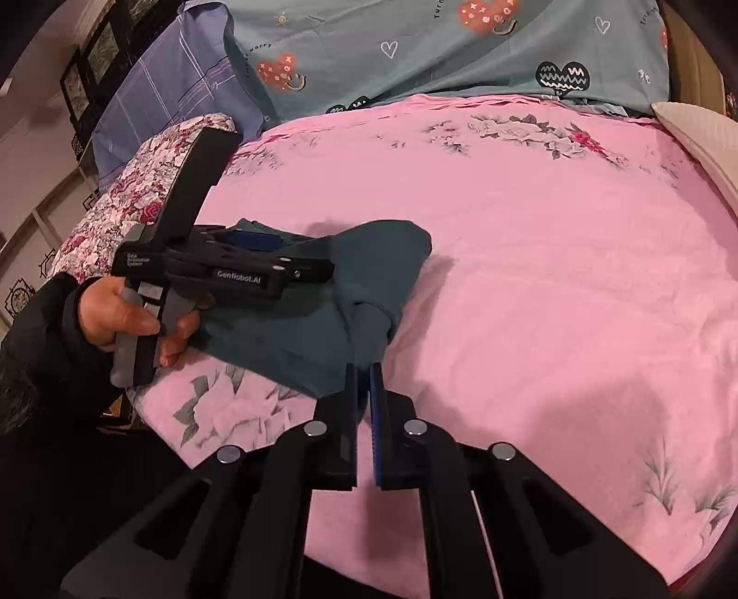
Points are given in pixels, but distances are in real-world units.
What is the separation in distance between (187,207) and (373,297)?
13.1 cm

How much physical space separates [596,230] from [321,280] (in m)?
0.250

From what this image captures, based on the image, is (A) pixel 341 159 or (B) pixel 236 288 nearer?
(B) pixel 236 288

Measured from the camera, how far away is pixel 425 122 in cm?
46.5

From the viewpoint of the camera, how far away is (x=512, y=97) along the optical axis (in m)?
0.446

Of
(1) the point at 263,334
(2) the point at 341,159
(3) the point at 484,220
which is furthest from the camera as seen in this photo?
(2) the point at 341,159

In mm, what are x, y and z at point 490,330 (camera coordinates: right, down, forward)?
(76, 18, 159)

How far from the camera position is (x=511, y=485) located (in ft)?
0.172

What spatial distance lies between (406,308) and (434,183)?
7.42 inches

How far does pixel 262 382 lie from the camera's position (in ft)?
0.563

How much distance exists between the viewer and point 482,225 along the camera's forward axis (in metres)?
0.232

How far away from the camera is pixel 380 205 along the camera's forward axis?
30.1 cm

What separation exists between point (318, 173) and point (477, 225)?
0.301 m

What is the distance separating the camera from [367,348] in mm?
146

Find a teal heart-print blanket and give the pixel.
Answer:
[461,46]

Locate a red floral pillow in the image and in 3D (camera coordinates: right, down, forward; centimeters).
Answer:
(138, 184), at (-67.9, -34.9, 59.0)

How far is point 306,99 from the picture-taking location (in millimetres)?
670

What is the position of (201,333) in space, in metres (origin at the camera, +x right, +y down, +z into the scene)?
(-0.137, 0.027, 0.209)

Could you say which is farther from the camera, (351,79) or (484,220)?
(351,79)
